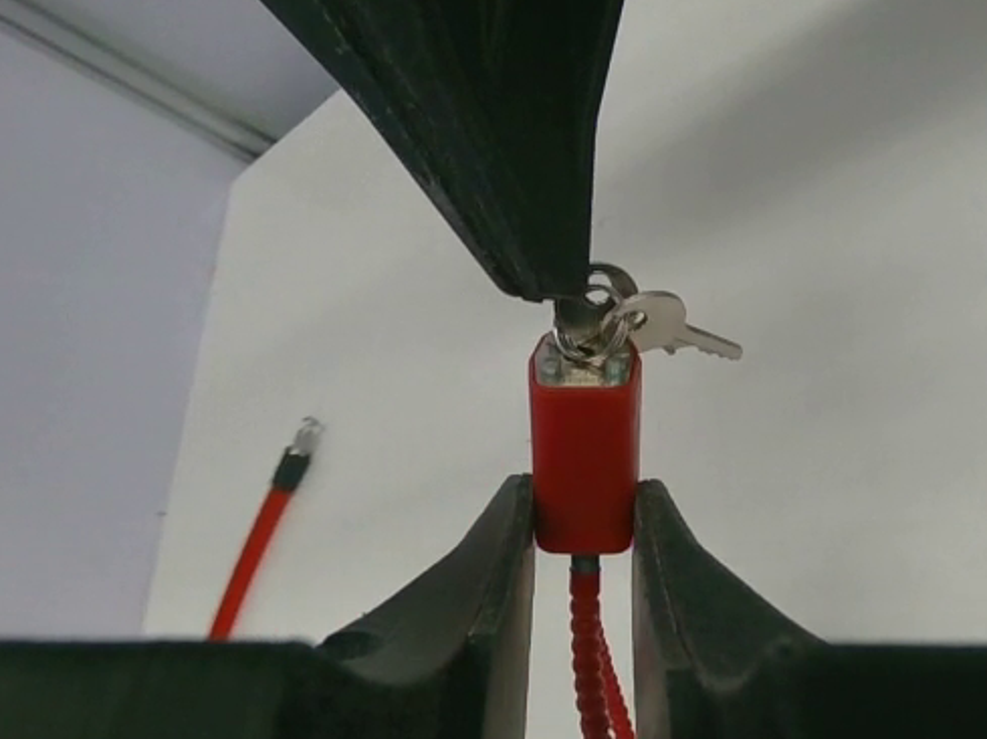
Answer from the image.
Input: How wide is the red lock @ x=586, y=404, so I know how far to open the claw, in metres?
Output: 0.017
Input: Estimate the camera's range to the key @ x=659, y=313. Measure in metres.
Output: 0.129
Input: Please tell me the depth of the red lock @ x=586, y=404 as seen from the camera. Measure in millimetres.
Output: 121
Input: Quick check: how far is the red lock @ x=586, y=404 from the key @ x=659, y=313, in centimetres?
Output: 2.1
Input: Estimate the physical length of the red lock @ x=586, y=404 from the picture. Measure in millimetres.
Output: 32
